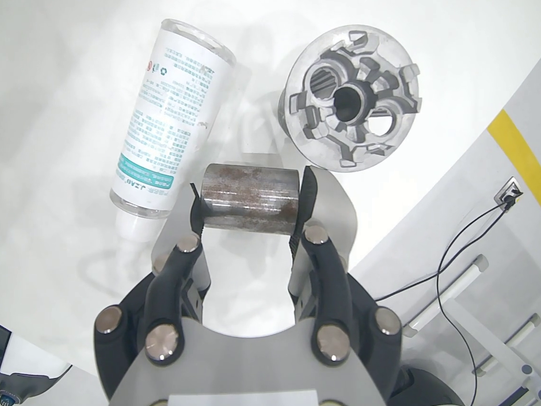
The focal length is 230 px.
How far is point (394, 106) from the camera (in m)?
0.094
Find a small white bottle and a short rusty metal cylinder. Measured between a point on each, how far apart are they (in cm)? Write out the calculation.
Small white bottle: pixel (187, 74), depth: about 10.1 cm
Short rusty metal cylinder: pixel (240, 198), depth: about 11.1 cm
Gap across the image: about 6.1 cm
Depth gap = 11.1 - 10.1 = 1.0 cm
Straight-line distance = sqrt(gap across the image^2 + depth gap^2) = sqrt(6.1^2 + 1.0^2) = 6.2 cm
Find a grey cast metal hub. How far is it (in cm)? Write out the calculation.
Pixel: (355, 76)
Opposite edges: (317, 165), (384, 32)
Size in pixels = sqrt((384 - 317)^2 + (165 - 32)^2) = 149 px
Real size: about 6.0 cm
Depth = focal length * real size / size in pixels = 230 * 6.0 / 149 = 9.3 cm
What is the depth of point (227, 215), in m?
0.113
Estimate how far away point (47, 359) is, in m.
0.511
